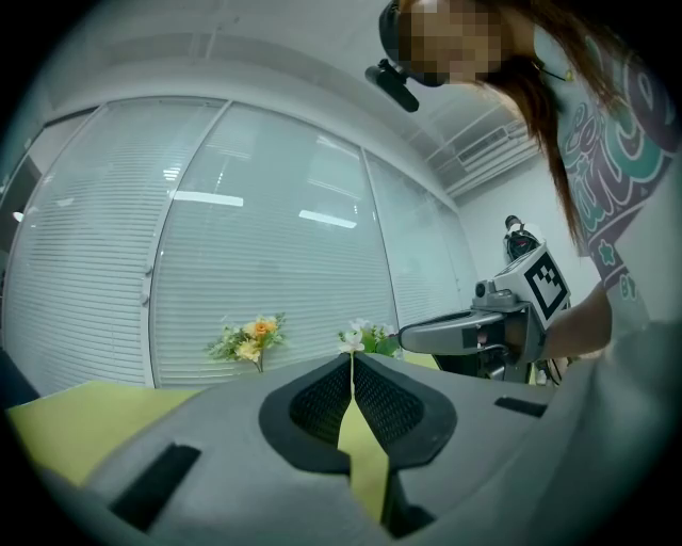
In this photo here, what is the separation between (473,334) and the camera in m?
0.11

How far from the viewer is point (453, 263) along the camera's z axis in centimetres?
156.7

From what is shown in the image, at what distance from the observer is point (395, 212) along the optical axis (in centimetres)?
115.5

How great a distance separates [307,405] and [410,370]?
0.06m

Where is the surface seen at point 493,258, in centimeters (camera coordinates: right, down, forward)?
(218.6, -21.6, 188.3)

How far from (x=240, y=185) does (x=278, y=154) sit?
316mm

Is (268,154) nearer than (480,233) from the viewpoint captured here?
Yes

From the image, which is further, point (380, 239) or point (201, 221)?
point (380, 239)

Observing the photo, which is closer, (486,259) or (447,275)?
(447,275)

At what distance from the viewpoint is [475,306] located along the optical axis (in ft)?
0.56

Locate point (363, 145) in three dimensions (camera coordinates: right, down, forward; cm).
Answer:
(15.6, -112.3, 119.3)

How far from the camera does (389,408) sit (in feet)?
0.21

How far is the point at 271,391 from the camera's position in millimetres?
56

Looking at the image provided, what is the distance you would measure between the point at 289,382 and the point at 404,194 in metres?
1.59

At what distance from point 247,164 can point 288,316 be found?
72.7cm

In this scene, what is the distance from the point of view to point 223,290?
0.47 m

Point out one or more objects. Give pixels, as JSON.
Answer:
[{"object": "blinds", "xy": [85, 246]}]

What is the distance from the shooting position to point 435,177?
2.13 metres
